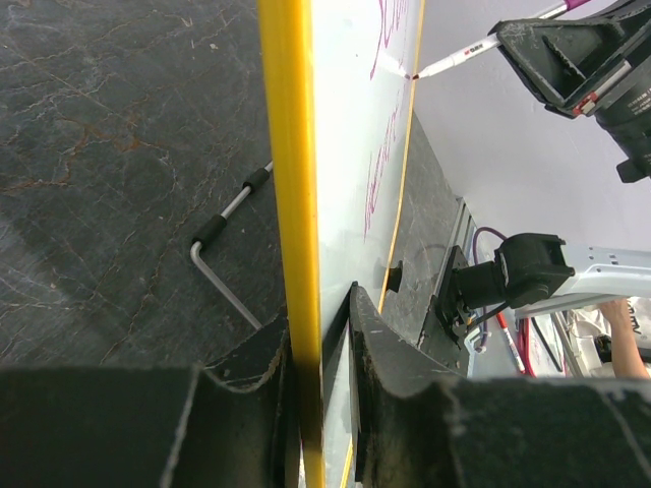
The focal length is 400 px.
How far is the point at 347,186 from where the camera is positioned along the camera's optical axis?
0.109 m

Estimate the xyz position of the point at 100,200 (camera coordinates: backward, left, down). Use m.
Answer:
(-0.203, 0.119, -0.023)

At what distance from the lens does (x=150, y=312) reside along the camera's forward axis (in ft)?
0.675

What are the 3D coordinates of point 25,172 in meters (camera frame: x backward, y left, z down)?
(-0.179, 0.139, -0.033)

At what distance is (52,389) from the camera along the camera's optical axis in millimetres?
32

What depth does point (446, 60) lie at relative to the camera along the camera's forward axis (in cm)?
31.4

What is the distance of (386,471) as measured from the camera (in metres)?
0.062

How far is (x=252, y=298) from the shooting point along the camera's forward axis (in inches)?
10.47

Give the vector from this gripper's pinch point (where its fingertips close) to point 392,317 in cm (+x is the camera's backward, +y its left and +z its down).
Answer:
(-26.9, -6.5, 5.7)

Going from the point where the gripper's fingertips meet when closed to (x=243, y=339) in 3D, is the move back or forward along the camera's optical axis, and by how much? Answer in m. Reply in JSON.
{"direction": "forward", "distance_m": 0.101}

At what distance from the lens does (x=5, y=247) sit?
0.164 metres

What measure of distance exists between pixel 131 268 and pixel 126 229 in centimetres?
2.2

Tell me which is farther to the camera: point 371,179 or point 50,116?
point 50,116

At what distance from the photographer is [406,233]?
52.7 cm

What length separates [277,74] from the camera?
5.7 cm

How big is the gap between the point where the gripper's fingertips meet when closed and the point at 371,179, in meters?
0.052

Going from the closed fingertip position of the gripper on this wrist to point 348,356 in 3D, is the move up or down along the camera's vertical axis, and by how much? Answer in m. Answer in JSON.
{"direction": "down", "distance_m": 0.022}

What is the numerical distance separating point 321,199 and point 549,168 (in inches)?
31.73

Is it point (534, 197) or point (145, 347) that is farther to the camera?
point (534, 197)

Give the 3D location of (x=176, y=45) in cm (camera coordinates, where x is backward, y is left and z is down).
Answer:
(-28.3, 11.1, -14.3)

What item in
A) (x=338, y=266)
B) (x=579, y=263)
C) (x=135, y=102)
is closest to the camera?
(x=338, y=266)

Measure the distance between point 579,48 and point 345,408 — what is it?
0.329 m

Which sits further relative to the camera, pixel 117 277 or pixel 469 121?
pixel 469 121

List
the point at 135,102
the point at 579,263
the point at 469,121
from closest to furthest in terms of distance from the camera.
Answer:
the point at 135,102 → the point at 579,263 → the point at 469,121

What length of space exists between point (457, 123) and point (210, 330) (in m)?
0.689

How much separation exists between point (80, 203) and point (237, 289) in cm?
10.2

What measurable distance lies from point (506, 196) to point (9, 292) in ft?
2.680
